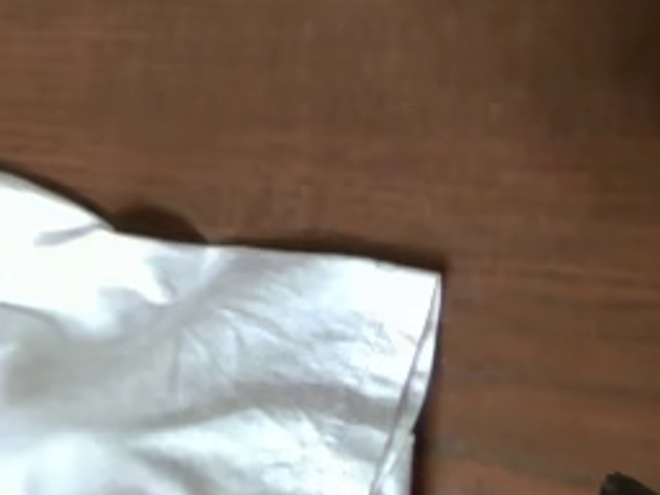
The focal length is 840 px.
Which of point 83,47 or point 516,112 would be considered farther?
point 83,47

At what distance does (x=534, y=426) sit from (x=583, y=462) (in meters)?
0.02

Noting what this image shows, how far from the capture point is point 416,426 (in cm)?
28.7

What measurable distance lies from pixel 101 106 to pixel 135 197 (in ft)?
0.14

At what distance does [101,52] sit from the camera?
0.33 meters

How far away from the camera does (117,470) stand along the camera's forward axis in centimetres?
29.5

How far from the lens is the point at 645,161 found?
0.29 metres

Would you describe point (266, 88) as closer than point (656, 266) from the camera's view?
No

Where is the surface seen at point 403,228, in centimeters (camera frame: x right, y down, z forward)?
(2.5, -0.7, 29.9)

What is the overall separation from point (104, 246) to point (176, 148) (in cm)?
4.7

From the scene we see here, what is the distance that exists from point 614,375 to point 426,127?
10.5 centimetres

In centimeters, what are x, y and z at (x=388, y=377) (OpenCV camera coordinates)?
(1.9, 4.4, 28.5)

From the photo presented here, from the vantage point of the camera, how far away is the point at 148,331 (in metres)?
0.30

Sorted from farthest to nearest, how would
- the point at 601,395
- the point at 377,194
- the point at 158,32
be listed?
the point at 158,32, the point at 377,194, the point at 601,395

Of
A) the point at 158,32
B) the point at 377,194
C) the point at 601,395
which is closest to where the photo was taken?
the point at 601,395

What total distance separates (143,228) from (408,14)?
0.419 ft

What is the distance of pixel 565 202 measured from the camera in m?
0.29

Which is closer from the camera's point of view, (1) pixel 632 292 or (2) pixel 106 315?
(1) pixel 632 292

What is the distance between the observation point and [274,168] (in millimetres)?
311

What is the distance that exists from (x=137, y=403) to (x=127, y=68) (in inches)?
5.20

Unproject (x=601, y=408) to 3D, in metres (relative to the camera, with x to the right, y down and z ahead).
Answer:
(0.087, 0.052, 0.279)

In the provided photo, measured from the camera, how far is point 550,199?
0.959ft

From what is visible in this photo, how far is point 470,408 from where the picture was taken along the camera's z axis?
28.6 centimetres
